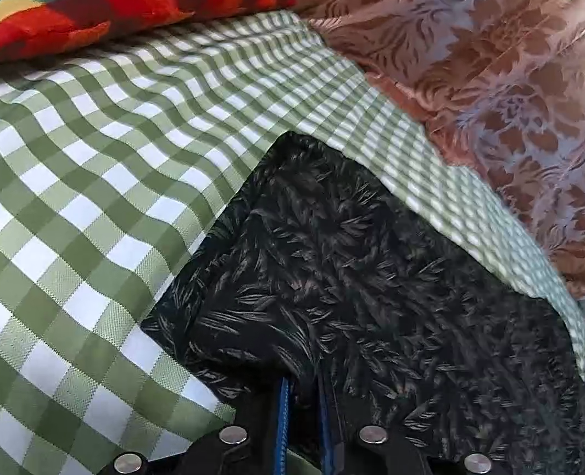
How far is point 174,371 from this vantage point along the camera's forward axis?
0.110m

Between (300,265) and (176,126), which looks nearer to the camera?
(300,265)

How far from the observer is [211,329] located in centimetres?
11.6

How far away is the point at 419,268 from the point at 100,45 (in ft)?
0.933

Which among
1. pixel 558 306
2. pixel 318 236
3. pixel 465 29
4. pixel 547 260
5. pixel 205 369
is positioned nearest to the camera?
pixel 205 369

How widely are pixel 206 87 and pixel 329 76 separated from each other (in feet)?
0.655

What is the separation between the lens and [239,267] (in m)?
0.140

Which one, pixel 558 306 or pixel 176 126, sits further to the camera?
pixel 558 306

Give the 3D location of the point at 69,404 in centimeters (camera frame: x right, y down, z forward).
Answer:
(-7.4, 5.1, 8.3)

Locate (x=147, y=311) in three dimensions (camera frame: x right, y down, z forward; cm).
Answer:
(-5.5, 2.6, 11.6)

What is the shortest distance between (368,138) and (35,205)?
0.986ft

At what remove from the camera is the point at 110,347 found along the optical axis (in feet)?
0.332

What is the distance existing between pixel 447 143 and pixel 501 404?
0.382 metres

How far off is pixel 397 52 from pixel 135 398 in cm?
52.3

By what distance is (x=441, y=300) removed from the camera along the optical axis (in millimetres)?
190

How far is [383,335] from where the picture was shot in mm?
153

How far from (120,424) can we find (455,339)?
175 millimetres

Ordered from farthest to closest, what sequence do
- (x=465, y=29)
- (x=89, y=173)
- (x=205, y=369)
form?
(x=465, y=29) > (x=89, y=173) > (x=205, y=369)

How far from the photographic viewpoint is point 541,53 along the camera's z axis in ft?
0.973

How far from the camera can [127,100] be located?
0.180 meters

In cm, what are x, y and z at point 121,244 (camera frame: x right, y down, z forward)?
(-6.9, 0.1, 12.5)

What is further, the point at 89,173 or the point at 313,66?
the point at 313,66

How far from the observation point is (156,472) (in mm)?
65
